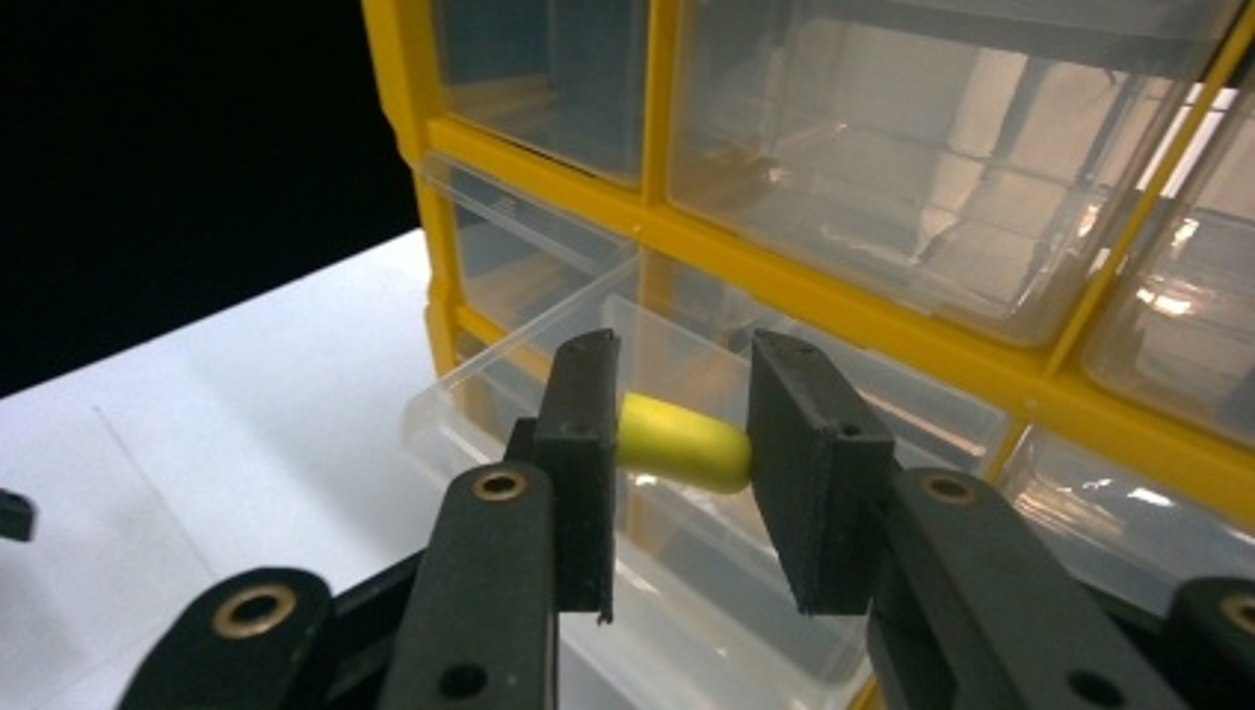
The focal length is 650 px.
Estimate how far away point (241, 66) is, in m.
0.910
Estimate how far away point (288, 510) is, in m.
0.373
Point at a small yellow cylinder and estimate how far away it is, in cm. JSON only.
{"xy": [682, 445], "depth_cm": 9.5}
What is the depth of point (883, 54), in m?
0.147
